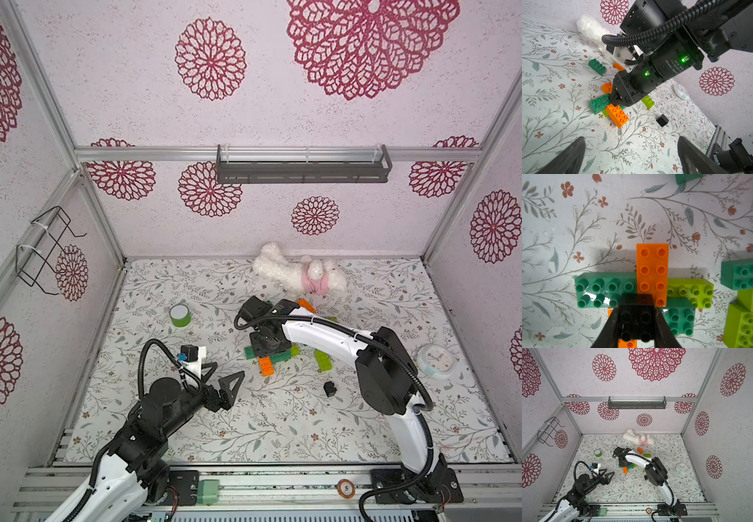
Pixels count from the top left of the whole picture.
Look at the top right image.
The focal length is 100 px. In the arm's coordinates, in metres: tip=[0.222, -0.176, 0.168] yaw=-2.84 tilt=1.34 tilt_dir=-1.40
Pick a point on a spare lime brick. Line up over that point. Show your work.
Spare lime brick: at (647, 101)
Going straight down, the gripper lands at: (593, 171)
Error right in the picture: about 0.149 m
Error up in the picture: about 0.210 m
Picture right, in the arm's axes = (cos(yaw), sin(yaw)) = (cos(-2.84), sin(-2.84)) = (-0.955, -0.297)
Picture up, in the arm's axes = (-sin(yaw), cos(yaw)) = (0.297, -0.955)
Move = error right * picture right + error up * picture up = 0.149 * (-0.955, -0.297) + 0.210 * (0.297, -0.955) = (-0.080, -0.245) m
New position = tip + move = (0.222, -0.176) + (-0.080, -0.245) = (0.142, -0.421) m
Length of the move = sqrt((-0.080)^2 + (-0.245)^2) = 0.258 m
Lined up before moving (within 0.02 m)? 0.258 >= 0.02, so no
